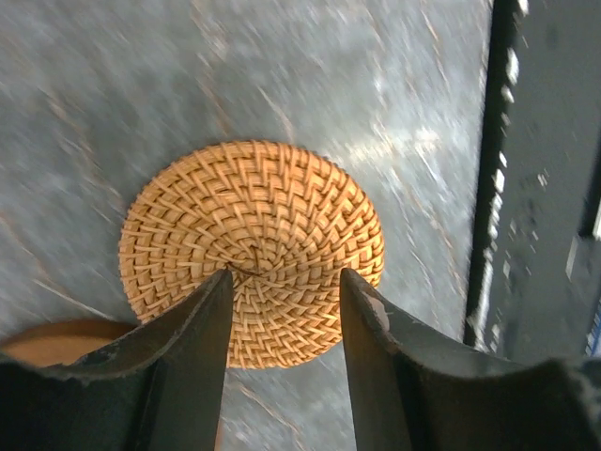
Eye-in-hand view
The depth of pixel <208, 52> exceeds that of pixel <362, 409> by 2.7 cm.
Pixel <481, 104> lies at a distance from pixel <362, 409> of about 11.0 cm.
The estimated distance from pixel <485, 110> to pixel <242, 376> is 14.6 cm.
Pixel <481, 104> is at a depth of 14.5 cm.
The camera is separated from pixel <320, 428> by 20.2 cm.
